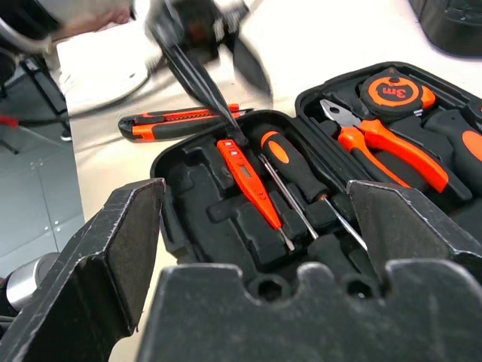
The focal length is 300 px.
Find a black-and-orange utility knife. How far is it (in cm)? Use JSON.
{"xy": [164, 124], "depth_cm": 32.2}
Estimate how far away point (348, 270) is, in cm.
19.0
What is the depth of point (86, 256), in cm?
5.7
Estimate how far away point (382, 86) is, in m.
0.291
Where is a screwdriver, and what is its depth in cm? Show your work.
Location: (245, 175)
Opposite edges: (249, 200), (265, 189)
Span in pixels = √((265 - 249)² + (200 - 189)²) = 19 px
Real span ≈ 1.6 cm
Depth = focal length × real span / span in pixels = 300 × 1.6 / 19 = 25.3 cm
